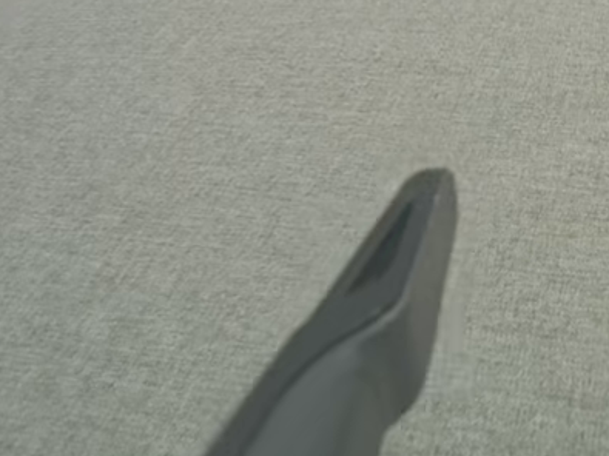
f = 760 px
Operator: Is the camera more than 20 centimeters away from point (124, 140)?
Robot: Yes
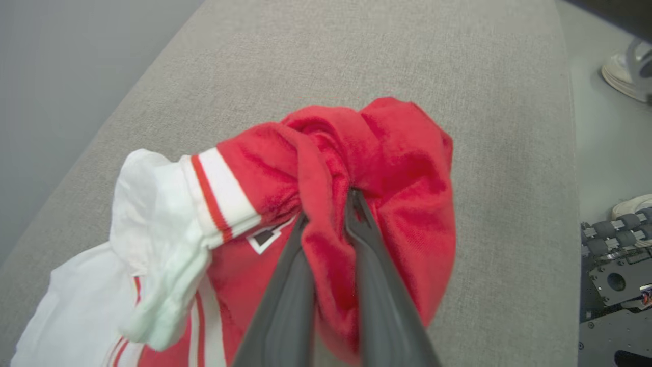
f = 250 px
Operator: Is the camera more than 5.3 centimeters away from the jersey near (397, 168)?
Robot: Yes
